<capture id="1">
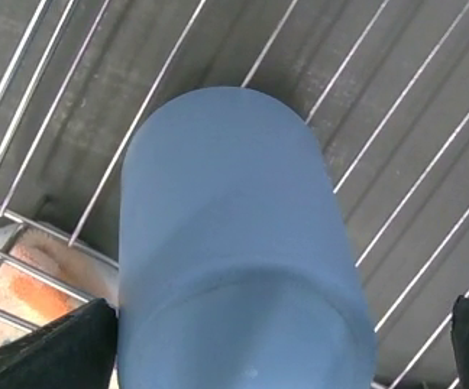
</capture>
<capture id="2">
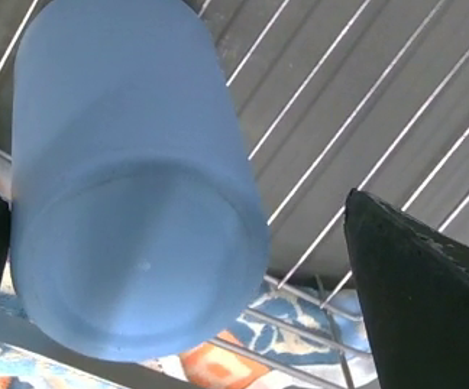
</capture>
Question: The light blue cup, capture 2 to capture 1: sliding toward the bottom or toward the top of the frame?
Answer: Toward the bottom.

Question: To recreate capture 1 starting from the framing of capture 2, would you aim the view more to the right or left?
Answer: Left.

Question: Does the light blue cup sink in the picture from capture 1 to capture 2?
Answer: No.

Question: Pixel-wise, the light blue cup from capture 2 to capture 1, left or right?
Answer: Right.

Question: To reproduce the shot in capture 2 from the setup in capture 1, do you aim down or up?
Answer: Down.

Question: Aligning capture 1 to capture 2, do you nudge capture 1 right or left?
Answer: Left.

